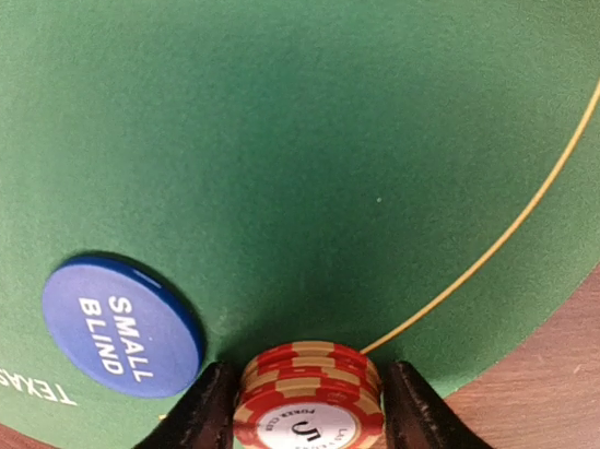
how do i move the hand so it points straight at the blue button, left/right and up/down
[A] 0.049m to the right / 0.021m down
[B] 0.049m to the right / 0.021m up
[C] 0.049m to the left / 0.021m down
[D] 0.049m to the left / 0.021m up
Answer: [D] 0.049m to the left / 0.021m up
